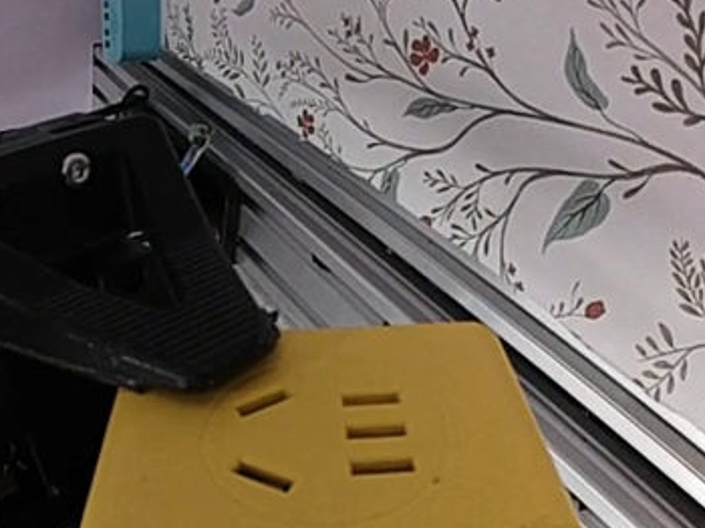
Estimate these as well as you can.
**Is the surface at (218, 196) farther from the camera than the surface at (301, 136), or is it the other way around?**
surface at (218, 196)

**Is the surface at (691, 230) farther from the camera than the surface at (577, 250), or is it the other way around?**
surface at (577, 250)

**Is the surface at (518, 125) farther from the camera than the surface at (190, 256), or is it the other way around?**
surface at (518, 125)

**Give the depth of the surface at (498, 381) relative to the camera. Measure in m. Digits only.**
0.093

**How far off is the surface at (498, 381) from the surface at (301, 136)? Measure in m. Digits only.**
0.277

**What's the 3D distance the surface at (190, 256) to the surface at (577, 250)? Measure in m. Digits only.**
0.155

